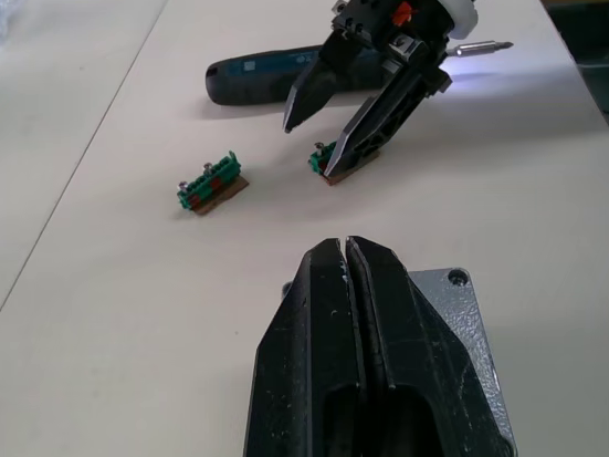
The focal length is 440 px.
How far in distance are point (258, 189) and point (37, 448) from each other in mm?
192

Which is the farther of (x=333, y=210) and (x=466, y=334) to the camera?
(x=333, y=210)

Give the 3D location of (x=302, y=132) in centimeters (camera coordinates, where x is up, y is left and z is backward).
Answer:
(7.3, 0.2, -33.1)

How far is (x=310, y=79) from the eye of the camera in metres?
0.281

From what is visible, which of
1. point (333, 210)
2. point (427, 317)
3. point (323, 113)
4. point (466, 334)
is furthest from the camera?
point (323, 113)

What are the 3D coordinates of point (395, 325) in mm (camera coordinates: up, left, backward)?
(-14, -13, -66)

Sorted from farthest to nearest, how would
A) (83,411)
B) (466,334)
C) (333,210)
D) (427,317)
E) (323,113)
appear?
(323,113), (333,210), (83,411), (466,334), (427,317)

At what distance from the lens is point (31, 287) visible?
0.285m

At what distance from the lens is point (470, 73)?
1.115 ft

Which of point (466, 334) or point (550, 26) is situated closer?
point (466, 334)

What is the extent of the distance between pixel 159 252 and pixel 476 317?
7.89 inches

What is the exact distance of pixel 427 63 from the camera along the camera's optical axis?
0.830 ft

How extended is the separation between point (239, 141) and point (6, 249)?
187 millimetres

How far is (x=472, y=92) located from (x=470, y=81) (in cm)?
1.3

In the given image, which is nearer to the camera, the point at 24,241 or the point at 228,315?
the point at 228,315

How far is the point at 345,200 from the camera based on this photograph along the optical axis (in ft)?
0.932

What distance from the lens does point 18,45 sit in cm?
51.2

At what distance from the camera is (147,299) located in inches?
10.41

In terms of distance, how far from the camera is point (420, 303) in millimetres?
72

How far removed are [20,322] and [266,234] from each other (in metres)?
0.164

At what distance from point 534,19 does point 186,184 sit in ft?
1.067

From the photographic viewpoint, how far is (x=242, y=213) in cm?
29.3

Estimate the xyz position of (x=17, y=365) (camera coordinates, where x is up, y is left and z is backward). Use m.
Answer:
(-0.080, 0.168, -0.252)
